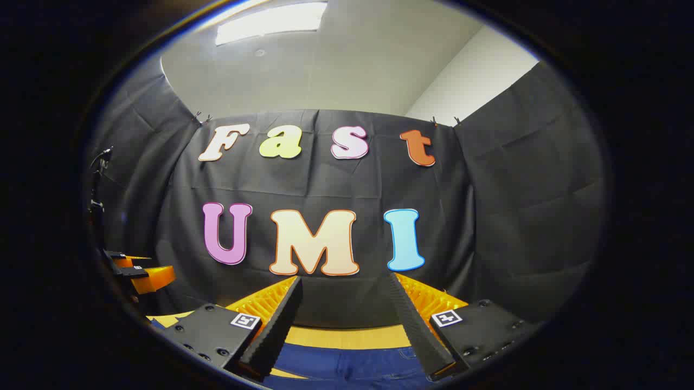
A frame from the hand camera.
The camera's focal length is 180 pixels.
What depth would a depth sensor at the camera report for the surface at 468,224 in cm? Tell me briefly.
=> 63.9 centimeters from the camera.
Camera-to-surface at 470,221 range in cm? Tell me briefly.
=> The surface at 470,221 sits about 64.3 centimeters away.
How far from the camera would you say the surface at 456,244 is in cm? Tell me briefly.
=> Around 61.7 centimeters.
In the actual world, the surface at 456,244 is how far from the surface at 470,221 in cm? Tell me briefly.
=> Best guess: 14.2 centimeters.
